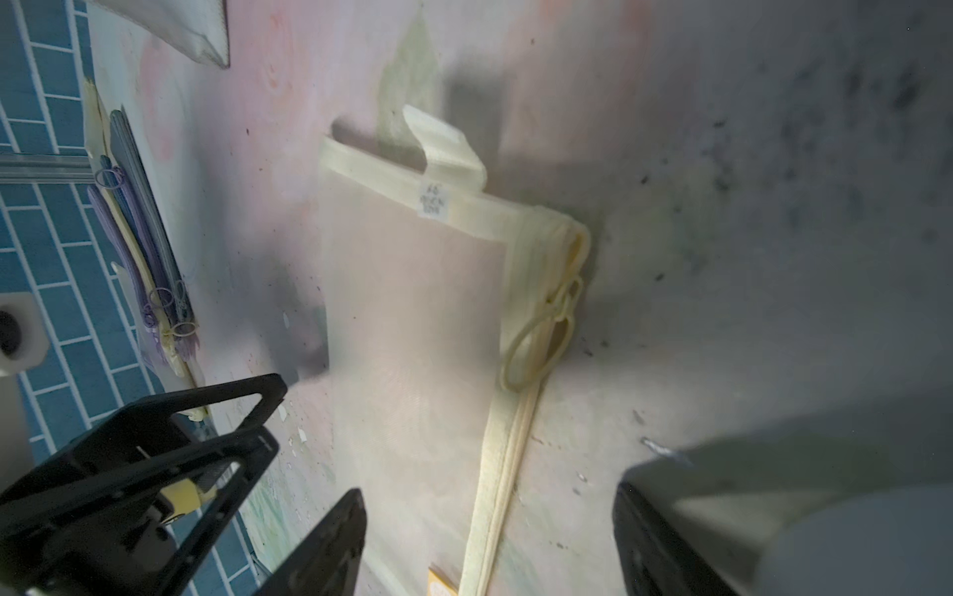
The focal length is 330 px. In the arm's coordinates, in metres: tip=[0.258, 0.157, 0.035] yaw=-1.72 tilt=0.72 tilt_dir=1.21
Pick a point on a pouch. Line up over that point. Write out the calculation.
Pouch: at (412, 310)
Where the gripper would land: (527, 451)
Offset right in the picture ≈ -0.055 m
Offset up in the picture ≈ 0.034 m
Picture right, in the arm's axes = (cos(yaw), sin(yaw)) = (cos(-1.72), sin(-1.72)) = (-0.149, -0.989)
Picture up, in the arm's axes = (-sin(yaw), cos(yaw)) = (0.989, -0.149)
Move = offset right · picture right + offset up · picture up = -0.055 · (-0.149, -0.989) + 0.034 · (0.989, -0.149) = (0.042, 0.049) m
Goal = tip + move = (0.258, 0.157) + (0.042, 0.049) = (0.300, 0.206) m
Distance to move = √(0.042² + 0.049²) = 0.065 m
Lined up before the move (within 0.02 m)? 0.065 ≥ 0.02, so no
